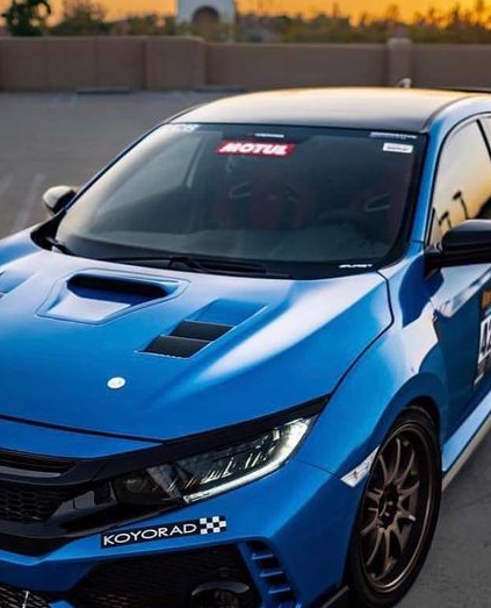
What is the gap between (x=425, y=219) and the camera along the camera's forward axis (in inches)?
158

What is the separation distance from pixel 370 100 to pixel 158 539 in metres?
2.87

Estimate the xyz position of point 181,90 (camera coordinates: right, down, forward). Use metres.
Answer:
(-1.76, -5.86, 27.95)

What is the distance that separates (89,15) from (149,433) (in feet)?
139

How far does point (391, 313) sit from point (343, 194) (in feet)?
2.73

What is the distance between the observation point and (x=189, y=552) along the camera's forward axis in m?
2.74

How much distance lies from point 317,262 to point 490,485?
143 cm

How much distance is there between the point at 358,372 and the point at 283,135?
170cm

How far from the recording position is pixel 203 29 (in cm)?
4100

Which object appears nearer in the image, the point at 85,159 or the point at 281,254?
the point at 281,254

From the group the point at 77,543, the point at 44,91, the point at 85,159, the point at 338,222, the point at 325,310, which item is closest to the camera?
the point at 77,543

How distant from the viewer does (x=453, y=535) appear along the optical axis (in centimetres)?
410

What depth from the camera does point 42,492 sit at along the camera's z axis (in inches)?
108

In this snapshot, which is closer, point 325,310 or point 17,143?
point 325,310

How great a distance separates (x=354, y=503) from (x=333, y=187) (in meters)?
1.64

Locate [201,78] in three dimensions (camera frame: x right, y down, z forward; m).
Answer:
(-1.23, -6.27, 28.40)

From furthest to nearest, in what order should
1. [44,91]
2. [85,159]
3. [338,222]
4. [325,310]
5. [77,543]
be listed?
1. [44,91]
2. [85,159]
3. [338,222]
4. [325,310]
5. [77,543]

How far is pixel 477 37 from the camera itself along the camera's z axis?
39.7m

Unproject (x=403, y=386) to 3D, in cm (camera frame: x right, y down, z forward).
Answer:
(51, 27, 331)

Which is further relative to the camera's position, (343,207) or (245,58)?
(245,58)

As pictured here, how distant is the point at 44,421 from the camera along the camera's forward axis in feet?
9.28

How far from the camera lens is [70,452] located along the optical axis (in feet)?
8.99

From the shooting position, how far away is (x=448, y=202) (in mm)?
4242
